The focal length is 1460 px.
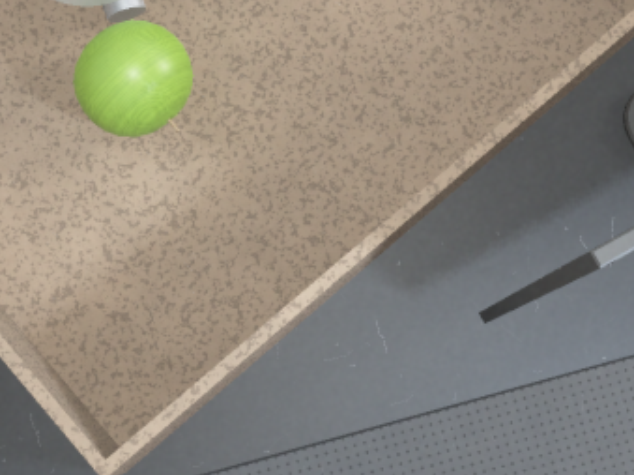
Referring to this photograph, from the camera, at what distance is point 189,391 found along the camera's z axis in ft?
2.808

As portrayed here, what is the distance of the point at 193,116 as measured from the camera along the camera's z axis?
3.264 ft

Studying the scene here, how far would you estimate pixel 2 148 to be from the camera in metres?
0.989

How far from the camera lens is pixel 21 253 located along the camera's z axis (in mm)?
981

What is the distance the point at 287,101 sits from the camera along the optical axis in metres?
0.998

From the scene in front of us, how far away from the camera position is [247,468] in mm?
1743

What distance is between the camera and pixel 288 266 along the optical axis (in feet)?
3.228

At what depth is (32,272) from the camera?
97.9 centimetres

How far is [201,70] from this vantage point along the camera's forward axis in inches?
39.33
